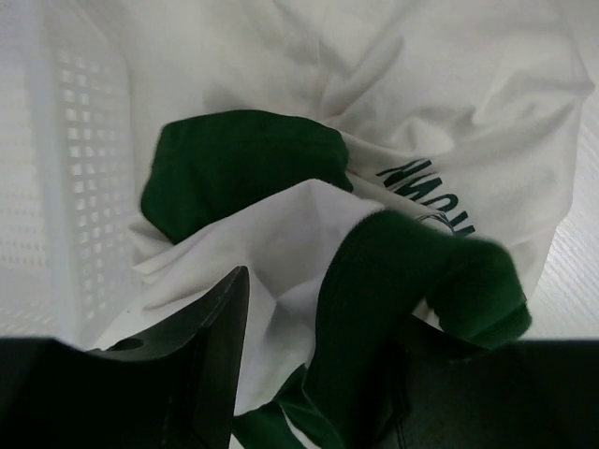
**The white cloth located at (469, 86) stays put; if you carried the white perforated basket located at (67, 198) there, would you move it right or left across the image? Return JSON.**
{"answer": "right"}

**Down or up in the picture: which way must the white cloth located at (469, 86) go to end up at the white perforated basket located at (67, 198)? Return JSON.**
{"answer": "down"}

